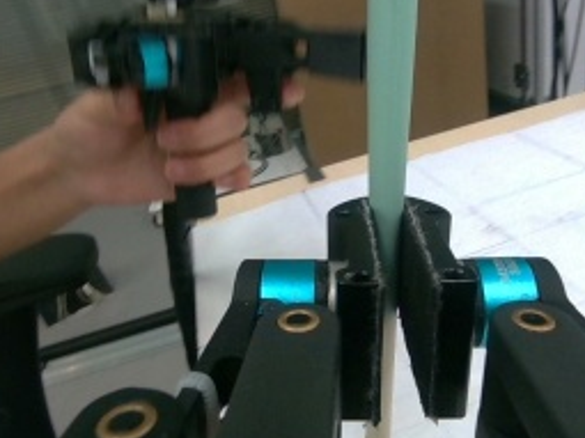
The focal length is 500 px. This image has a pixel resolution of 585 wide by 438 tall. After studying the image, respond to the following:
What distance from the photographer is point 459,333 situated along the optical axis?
73 millimetres

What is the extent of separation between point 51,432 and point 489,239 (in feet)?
1.475

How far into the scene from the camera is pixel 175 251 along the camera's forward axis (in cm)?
42.3

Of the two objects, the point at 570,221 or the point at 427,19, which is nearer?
the point at 570,221

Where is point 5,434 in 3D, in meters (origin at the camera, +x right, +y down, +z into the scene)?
(-0.258, 0.195, 0.469)

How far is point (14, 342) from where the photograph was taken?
1.458 feet

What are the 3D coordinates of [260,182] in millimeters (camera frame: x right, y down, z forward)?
(-127, -150, 2066)

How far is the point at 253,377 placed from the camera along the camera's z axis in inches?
2.26

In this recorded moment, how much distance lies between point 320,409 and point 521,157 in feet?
1.686

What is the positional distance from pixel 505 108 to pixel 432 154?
195.7 cm

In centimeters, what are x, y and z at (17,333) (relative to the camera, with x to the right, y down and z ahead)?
(-23.4, 9.8, 44.3)

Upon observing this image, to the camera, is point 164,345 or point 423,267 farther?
point 164,345

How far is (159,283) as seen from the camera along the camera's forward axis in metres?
1.753

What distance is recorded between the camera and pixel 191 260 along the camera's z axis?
44.0 cm

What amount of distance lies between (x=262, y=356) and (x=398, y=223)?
48mm

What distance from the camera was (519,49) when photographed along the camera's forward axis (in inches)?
82.67

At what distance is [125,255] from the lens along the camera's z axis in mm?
2008

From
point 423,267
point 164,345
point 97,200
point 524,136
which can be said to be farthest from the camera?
point 164,345

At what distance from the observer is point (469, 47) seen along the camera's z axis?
74.44 inches

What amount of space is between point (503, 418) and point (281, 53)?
0.209 m

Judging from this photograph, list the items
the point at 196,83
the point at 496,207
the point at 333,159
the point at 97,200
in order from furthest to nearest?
1. the point at 333,159
2. the point at 496,207
3. the point at 97,200
4. the point at 196,83

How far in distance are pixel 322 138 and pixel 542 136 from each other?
146.6 cm
